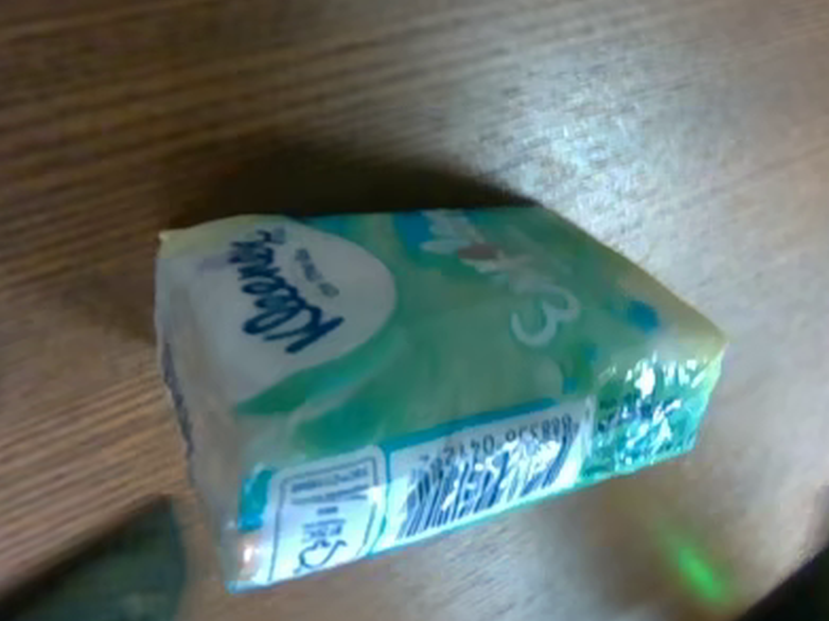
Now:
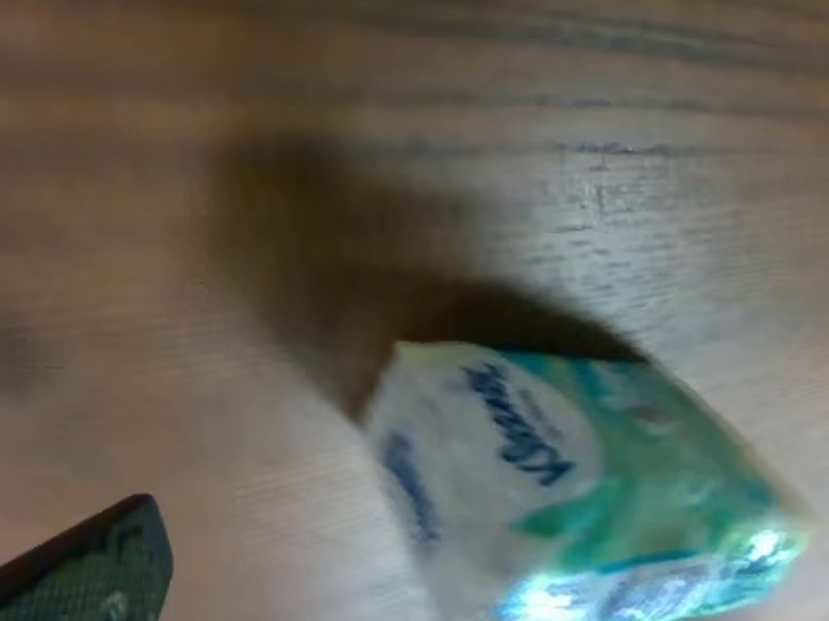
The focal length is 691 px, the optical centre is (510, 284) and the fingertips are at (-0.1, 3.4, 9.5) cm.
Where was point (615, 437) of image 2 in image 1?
[421, 282]
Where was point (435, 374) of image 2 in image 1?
[194, 256]
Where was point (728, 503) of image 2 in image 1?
[587, 335]
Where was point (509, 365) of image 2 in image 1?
[296, 228]
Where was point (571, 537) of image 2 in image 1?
[319, 408]
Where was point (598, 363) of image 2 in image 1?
[436, 211]
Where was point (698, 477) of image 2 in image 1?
[538, 310]
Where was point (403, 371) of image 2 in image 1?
[163, 264]
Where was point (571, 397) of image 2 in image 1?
[373, 249]
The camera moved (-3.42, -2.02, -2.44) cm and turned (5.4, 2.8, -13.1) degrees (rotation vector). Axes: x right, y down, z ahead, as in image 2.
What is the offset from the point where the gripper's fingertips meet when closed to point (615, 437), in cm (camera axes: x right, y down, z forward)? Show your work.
Same point in image 1: (421, 282)
Lens distortion: small
With the camera's turn undone = (421, 282) rotated by (-5.4, -2.8, 13.1) degrees = (382, 323)
Disparity in x = 382 - 615 = -233 px
Pixels from centre = 382 - 510 = -128 px
Depth = (focal length × move right - pixels from centre × move ahead) / disparity = (691 × (-3.42) - (-128) × (-2.44)) / (-233) = (-2363.22 - 312.32) / (-233) = -2675.54 / (-233) = 11.5 cm
Right of the camera = (x - centre x) × depth / focal length = (615 - 510) × 11.5 / 691 = 1.7 cm
Down from the camera = (y - centre y) × depth / focal length = (437 - 284) × 11.5 / 691 = 2.5 cm
From the fingertips = (right, down, depth) - fingertips = (1.7, 2.5, 11.5) - (-0.1, 3.4, 9.5) = (1.8, -0.9, 2.0) cm
If I closed now, would that point be between the fingertips? no
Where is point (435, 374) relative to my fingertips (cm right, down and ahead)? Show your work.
Same point in image 1: (194, 256)
Lens distortion: small
With the camera's turn undone = (194, 256) rotated by (-5.4, -2.8, 13.1) degrees = (161, 244)
Disparity in x = 161 - 435 = -274 px
Pixels from centre = 161 - 510 = -349 px
Depth = (focal length × move right - pixels from centre × move ahead) / disparity = (691 × (-3.42) - (-349) × (-2.44)) / (-274) = (-2363.22 - 851.56) / (-274) = -3214.78 / (-274) = 11.7 cm
Right of the camera = (x - centre x) × depth / focal length = (435 - 510) × 11.7 / 691 = -1.3 cm
Down from the camera = (y - centre y) × depth / focal length = (374 - 284) × 11.7 / 691 = 1.5 cm
From the fingertips = (right, down, depth) - fingertips = (-1.3, 1.5, 11.7) - (-0.1, 3.4, 9.5) = (-1.2, -1.9, 2.2) cm
If I closed now, would that point be between the fingertips? no
